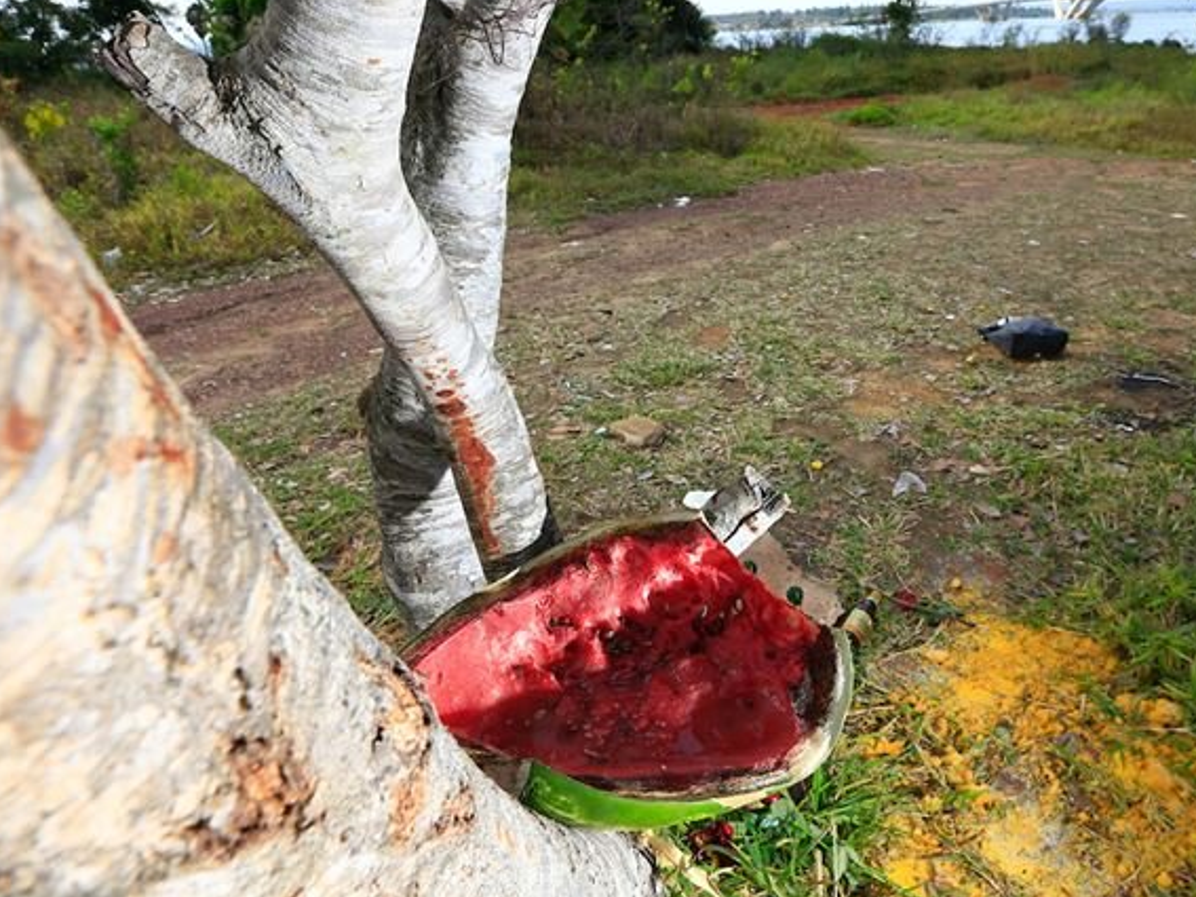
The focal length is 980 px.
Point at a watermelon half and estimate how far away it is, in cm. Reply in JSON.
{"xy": [638, 678], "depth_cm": 67.4}
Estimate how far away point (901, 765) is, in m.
0.89
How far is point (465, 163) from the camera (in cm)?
66.9
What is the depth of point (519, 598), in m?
0.64
